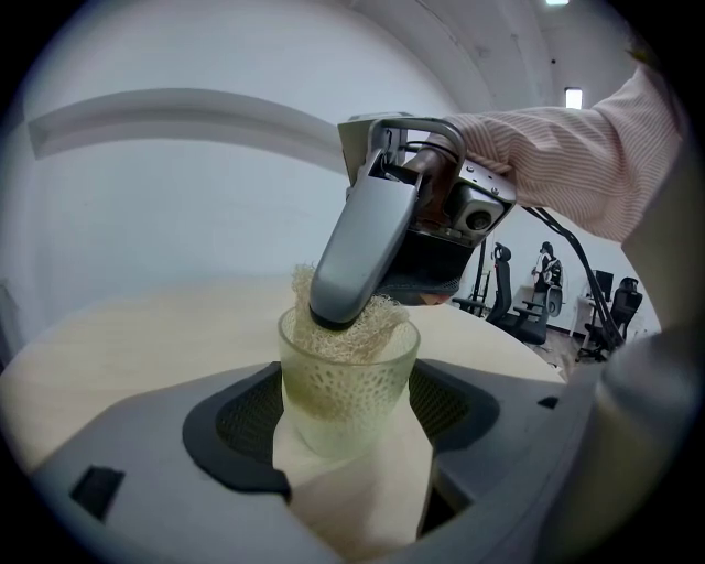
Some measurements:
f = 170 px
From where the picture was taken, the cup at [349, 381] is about 0.04 m away.
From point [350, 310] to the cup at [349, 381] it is 0.04 m.
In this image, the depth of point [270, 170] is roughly 0.59 m.
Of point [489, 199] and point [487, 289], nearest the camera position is point [489, 199].
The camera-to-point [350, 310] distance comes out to 0.08 m.
